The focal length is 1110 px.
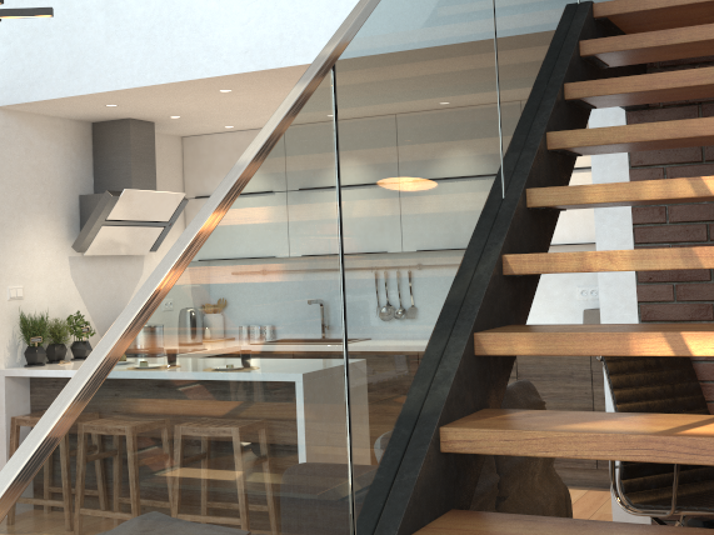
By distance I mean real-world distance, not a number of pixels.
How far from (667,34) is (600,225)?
1.50 m

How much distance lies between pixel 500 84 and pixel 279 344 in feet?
4.77

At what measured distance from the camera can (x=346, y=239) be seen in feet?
6.71

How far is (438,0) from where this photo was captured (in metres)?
2.57

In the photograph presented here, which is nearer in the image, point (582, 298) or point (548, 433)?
point (548, 433)

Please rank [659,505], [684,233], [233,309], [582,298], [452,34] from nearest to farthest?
[233,309], [452,34], [659,505], [684,233], [582,298]

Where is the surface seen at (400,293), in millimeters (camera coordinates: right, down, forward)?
(87, 51, 2277)

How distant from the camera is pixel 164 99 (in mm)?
6428

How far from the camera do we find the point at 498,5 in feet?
9.90

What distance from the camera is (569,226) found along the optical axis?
7135 mm

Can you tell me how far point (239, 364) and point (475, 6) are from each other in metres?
1.50

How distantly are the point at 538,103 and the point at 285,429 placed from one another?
185 cm

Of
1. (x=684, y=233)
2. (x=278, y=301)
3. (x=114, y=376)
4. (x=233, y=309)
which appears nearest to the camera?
(x=114, y=376)

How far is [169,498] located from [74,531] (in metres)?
0.20

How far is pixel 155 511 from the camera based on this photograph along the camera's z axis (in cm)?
146

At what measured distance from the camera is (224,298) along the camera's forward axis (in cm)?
163

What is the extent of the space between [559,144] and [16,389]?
168 inches

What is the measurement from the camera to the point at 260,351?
5.67 ft

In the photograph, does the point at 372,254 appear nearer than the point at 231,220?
No

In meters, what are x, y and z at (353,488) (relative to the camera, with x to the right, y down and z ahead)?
(-0.01, 0.39, 2.03)

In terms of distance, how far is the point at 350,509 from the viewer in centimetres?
201

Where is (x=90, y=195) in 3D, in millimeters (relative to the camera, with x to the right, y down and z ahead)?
(-1728, -463, 7070)

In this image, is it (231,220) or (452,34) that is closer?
(231,220)
